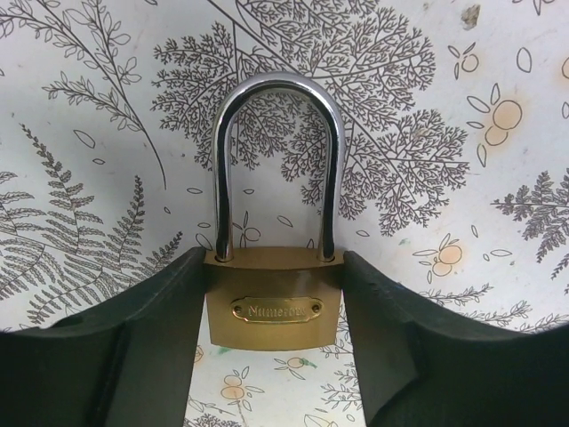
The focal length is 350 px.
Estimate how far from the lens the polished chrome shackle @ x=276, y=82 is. Looks like 11.6 cm.
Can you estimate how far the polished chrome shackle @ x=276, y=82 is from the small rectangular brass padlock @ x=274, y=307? About 8.5 cm.
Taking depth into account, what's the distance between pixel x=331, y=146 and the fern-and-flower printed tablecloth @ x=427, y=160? My estimate is 3.8 cm.
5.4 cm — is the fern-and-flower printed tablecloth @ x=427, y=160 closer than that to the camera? No.
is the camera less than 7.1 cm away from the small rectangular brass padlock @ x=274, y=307 No.
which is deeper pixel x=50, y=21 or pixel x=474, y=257 It's pixel x=474, y=257.
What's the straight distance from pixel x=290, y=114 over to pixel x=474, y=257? The distance is about 10.1 cm.
